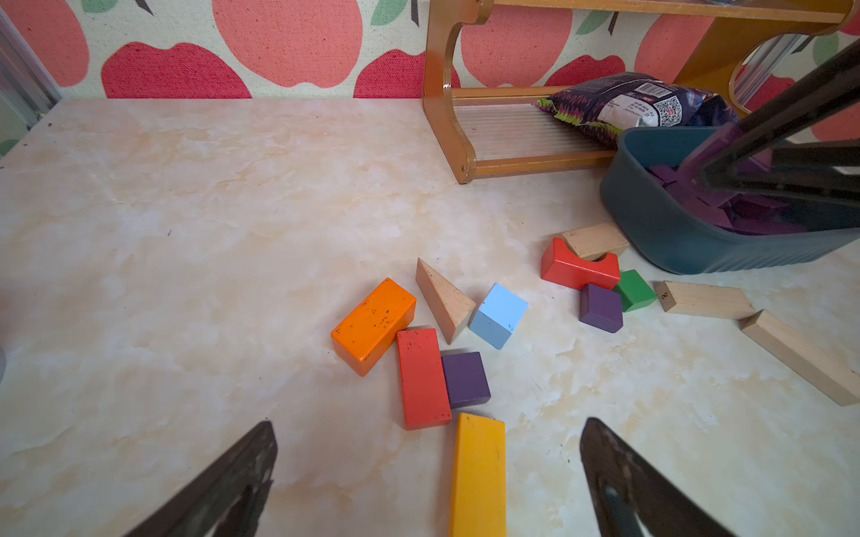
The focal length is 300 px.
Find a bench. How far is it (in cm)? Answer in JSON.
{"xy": [186, 233], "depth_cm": 27.4}
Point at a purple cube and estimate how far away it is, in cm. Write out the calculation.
Position in the image: (465, 379)
Opposite edges: (445, 380), (484, 372)
Size in the image = √((484 - 445)² + (380 - 372)²) = 40 px
Real size ≈ 2.8 cm
Depth = focal length × real size / size in the image = 300 × 2.8 / 40 = 21.0 cm
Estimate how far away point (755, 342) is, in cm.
26.5
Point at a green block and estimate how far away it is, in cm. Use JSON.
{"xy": [634, 291], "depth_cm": 26.4}
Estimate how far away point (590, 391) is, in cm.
22.4
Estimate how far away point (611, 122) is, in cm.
38.1
